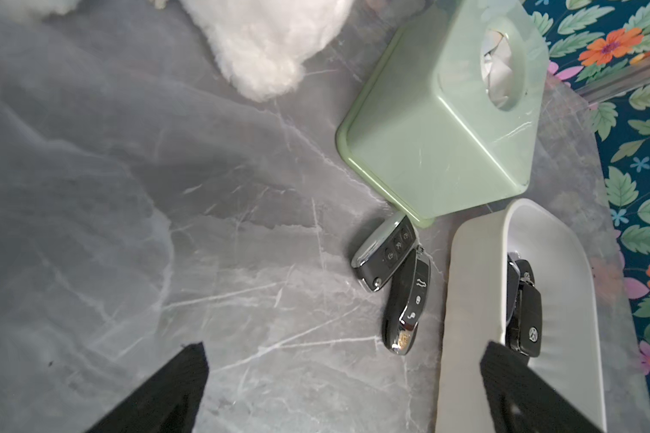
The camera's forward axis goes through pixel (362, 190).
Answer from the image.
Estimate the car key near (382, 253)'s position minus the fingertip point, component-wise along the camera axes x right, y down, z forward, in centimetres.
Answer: 2.4, -0.9, 12.5
